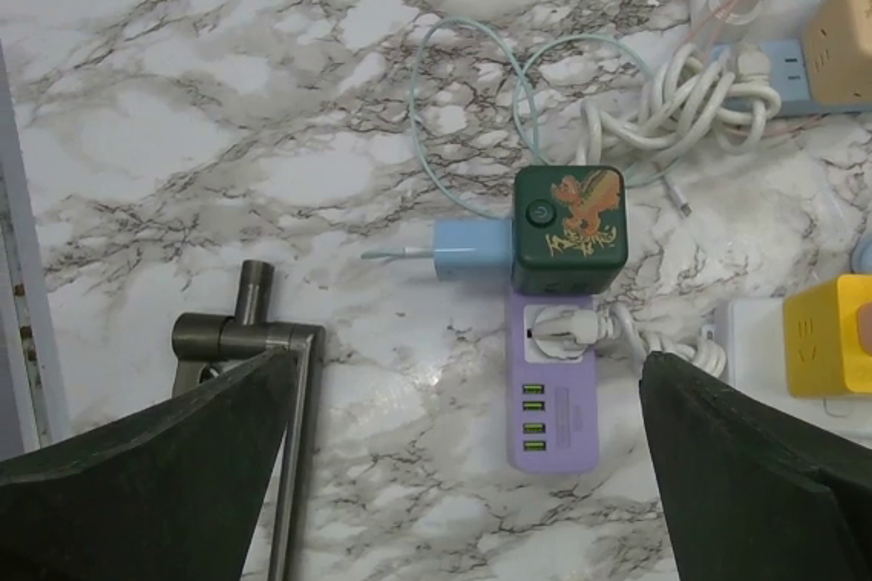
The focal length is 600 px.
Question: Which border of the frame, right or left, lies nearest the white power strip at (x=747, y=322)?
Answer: Right

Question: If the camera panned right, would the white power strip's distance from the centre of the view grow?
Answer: No

